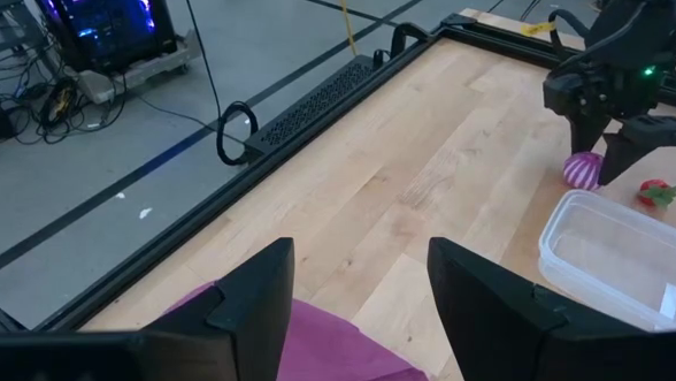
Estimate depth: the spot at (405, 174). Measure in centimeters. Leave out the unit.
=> 51
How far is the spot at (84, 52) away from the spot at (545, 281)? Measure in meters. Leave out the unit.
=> 2.30
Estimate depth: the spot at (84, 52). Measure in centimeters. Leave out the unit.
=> 190
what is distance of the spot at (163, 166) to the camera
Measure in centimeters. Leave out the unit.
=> 176
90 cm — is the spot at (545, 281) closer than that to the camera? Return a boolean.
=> true
